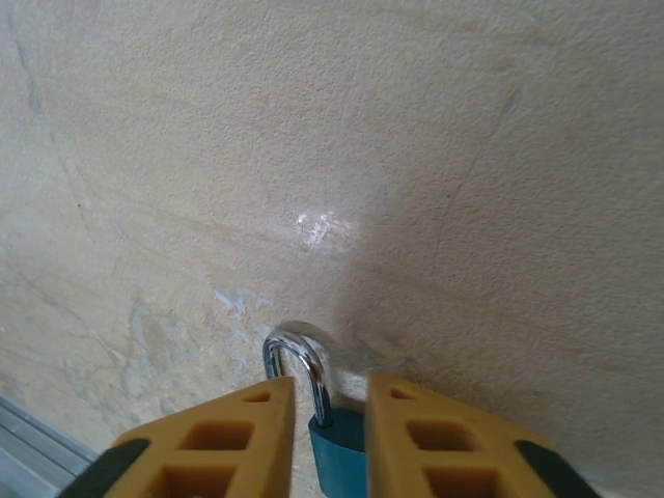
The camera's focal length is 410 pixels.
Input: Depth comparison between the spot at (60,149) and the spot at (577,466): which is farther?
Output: the spot at (60,149)
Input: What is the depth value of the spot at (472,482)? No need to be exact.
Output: about 6 cm
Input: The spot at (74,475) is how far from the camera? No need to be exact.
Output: about 26 cm
